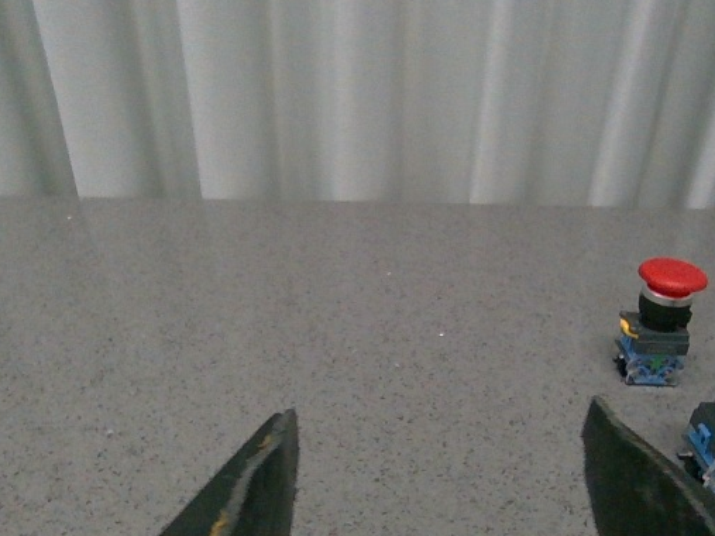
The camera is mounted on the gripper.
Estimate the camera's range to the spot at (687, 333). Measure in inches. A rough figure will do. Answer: The camera is 13 inches from the spot at (687, 333).
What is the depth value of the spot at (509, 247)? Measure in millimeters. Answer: I'd estimate 556 millimeters.
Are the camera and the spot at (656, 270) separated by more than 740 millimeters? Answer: No
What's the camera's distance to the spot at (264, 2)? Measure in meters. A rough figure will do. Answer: I'd estimate 0.62 meters.
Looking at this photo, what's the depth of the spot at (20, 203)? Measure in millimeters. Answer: Somewhere near 676 millimeters.
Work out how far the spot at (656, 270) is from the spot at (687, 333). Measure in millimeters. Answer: About 45 millimeters apart.
